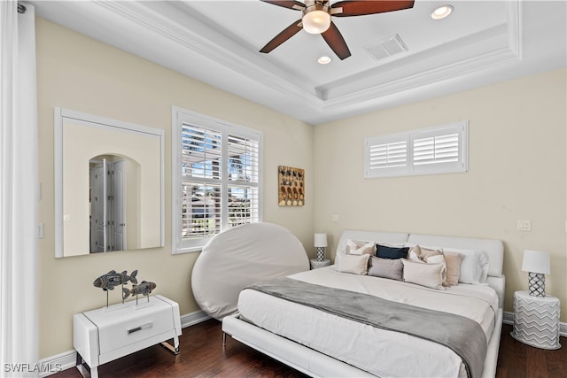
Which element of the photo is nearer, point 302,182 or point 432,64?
point 432,64

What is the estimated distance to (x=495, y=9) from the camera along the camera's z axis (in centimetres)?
258

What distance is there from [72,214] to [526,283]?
174 inches

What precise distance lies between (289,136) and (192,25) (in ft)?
7.39

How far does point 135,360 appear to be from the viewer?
2555 millimetres

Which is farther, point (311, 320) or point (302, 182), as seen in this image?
point (302, 182)

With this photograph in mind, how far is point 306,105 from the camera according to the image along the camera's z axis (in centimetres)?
417

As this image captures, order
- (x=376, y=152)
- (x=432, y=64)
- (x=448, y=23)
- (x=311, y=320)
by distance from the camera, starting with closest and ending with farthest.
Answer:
1. (x=311, y=320)
2. (x=448, y=23)
3. (x=432, y=64)
4. (x=376, y=152)

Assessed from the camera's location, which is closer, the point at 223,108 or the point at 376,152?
the point at 223,108

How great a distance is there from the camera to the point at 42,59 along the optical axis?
2359mm

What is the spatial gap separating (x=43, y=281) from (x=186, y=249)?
1.25m

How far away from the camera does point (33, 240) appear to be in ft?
7.11

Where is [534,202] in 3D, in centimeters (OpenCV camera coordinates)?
(264, 14, 323)

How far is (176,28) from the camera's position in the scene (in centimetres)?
259

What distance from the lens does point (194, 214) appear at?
3.39 metres

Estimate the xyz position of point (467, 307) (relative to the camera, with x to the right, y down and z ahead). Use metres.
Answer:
(1.44, 0.93, 2.40)

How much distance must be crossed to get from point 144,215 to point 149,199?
0.16 metres

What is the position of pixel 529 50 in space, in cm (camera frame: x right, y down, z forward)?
(222, -125, 277)

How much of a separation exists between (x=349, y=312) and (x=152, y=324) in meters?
1.58

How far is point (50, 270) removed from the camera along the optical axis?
236cm

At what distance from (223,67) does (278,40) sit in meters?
0.95

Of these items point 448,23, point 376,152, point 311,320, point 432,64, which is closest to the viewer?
point 311,320

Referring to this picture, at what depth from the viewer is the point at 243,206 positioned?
3963 mm
